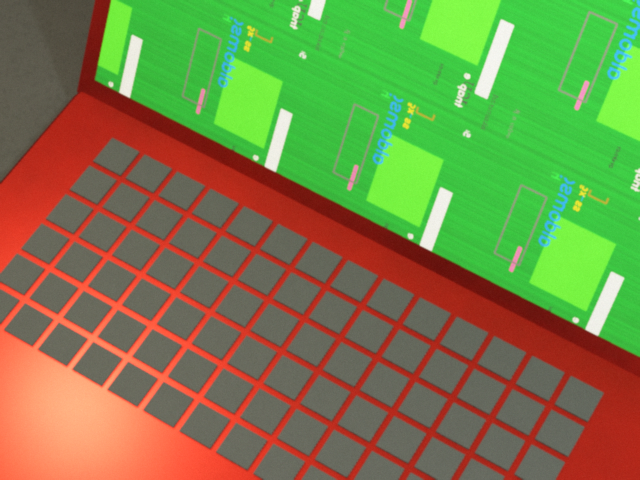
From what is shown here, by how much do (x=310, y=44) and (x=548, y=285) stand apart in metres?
0.15

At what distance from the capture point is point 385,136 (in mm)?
664

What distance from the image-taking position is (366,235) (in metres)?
0.69

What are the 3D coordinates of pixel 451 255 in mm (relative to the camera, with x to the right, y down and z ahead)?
(60, 7, 672)

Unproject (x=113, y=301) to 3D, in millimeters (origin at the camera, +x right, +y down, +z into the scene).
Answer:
(-94, 28, 673)

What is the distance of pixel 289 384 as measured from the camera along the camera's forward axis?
0.65m

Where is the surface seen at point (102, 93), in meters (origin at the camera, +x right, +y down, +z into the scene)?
(-0.107, -0.072, 0.729)

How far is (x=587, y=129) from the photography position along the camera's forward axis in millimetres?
619

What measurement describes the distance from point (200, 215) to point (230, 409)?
0.10 metres

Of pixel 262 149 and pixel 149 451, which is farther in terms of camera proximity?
pixel 262 149

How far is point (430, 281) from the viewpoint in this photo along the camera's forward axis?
67.8 cm

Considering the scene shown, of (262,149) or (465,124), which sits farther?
(262,149)

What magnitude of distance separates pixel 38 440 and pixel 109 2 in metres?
0.21

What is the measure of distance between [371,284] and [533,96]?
0.12 meters

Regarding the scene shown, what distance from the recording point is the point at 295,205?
69.9 centimetres

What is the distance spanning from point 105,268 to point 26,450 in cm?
9.4

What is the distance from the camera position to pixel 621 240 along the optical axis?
0.63m

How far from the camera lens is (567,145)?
24.64 inches

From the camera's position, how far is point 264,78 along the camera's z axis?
68.2 centimetres

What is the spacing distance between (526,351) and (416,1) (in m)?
0.16

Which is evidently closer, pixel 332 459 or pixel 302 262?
pixel 332 459
